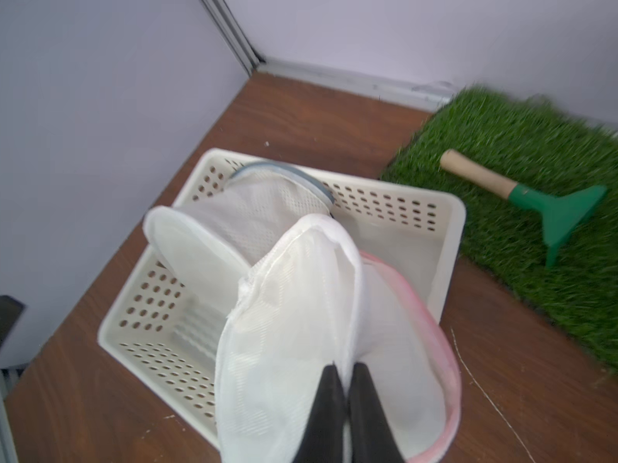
[request] Tell me the distance between the grass mat near (613, 281) and the surface at (160, 297). Round it.
[reply] It comes to 19 inches.
[request] How long would a straight line from the surface at (474, 272) to the surface at (129, 151) be? Round it.
[reply] The distance is about 23 inches.
[request] If you measured from the camera, would the grass mat near (613, 281) or the surface at (123, 399) be closer?
[reply] The grass mat near (613, 281) is closer to the camera.
